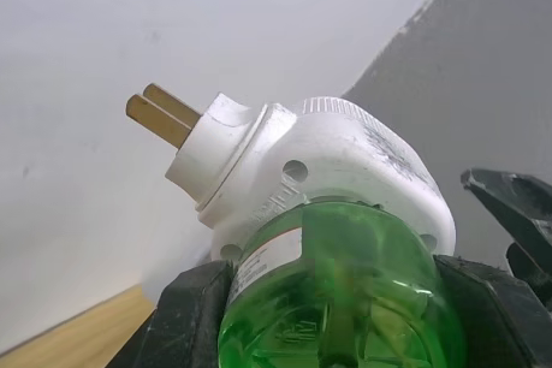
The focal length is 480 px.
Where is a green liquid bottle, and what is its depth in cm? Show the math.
Location: (342, 340)
Edge pixels: (221, 326), (458, 326)
Apparent size = 458 - 221 = 237 px
Actual size ≈ 3.9 cm
Distance from the camera = focal length × actual size / apparent size = 480 × 3.9 / 237 = 7.9 cm
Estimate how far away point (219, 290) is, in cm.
8.7
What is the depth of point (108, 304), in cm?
45.6
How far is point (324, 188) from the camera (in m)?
0.101
